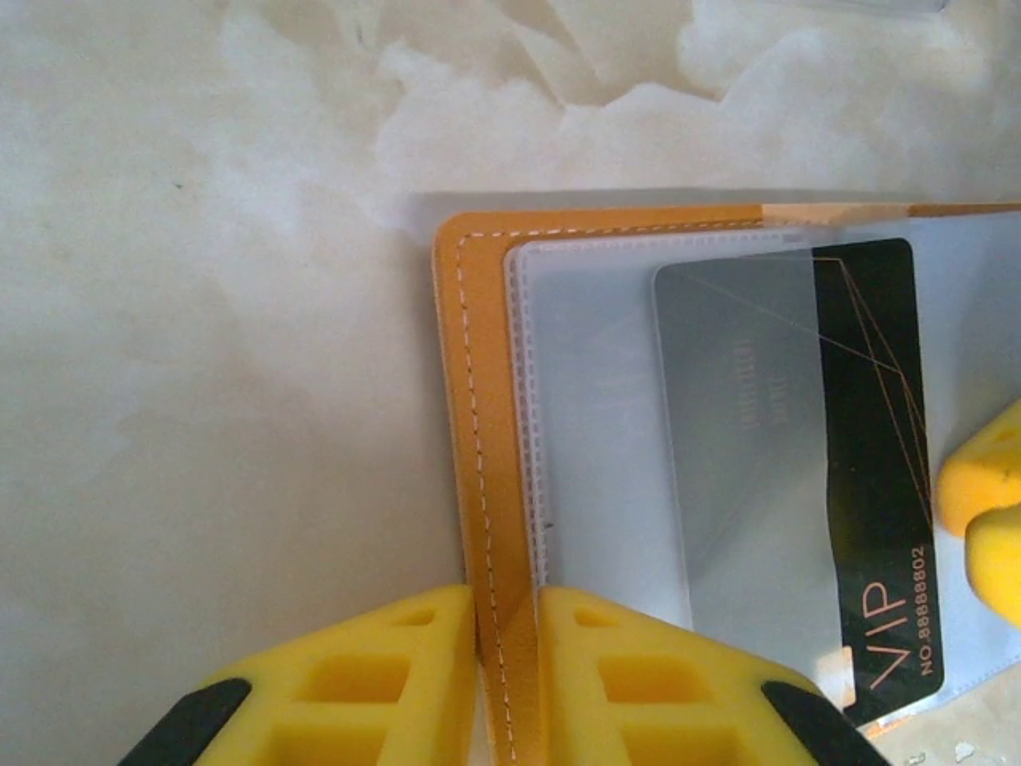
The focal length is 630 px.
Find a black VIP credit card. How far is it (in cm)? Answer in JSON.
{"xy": [792, 359], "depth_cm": 10.6}
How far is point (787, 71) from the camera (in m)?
0.124
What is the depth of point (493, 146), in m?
0.098
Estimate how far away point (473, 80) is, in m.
0.097
